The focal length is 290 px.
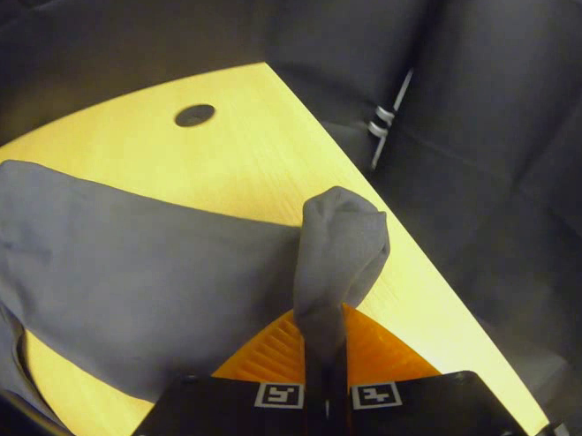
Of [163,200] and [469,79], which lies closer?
[163,200]

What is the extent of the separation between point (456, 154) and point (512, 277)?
0.30 metres

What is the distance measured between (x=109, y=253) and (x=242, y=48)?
381 mm

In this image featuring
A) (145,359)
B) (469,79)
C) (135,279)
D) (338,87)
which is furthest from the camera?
(338,87)

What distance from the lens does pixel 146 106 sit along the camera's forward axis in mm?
339

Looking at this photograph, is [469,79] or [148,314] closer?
[148,314]

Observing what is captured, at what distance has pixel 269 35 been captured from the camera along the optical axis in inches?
13.92

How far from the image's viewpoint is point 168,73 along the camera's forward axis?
1.169 feet

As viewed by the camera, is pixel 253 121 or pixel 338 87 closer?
pixel 253 121

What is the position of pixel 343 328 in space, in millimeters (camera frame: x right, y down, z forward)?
(23, 58, 119)

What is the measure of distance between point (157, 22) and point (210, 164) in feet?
0.82

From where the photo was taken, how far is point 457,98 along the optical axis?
0.35m

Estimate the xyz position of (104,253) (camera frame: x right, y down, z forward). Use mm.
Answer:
(-151, 37, 192)

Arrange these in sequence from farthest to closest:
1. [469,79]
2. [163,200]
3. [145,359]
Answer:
[469,79]
[163,200]
[145,359]

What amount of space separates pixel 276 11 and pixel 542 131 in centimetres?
45.2

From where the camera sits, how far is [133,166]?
27.3cm

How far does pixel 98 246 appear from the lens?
19.4cm

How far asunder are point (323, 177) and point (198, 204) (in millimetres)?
123

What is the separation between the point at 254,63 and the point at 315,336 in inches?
18.35

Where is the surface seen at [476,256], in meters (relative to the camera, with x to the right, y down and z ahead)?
(0.356, 0.096, 0.462)

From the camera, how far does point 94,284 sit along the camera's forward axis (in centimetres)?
17.4

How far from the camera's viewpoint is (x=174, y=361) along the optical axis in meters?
0.15

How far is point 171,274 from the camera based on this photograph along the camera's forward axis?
0.621 feet
